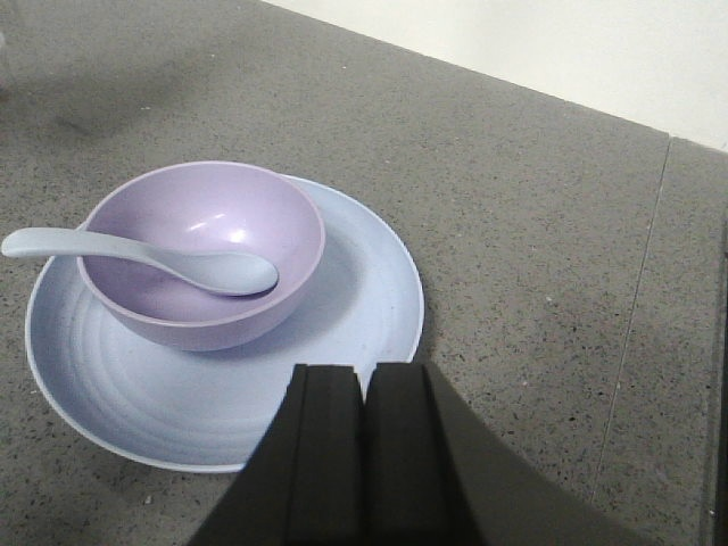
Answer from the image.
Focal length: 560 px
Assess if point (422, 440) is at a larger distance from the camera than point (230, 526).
yes

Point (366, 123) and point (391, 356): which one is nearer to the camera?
point (391, 356)

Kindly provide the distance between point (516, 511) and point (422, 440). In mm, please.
25

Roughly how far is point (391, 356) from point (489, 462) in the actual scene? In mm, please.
247

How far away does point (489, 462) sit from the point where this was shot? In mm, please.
80

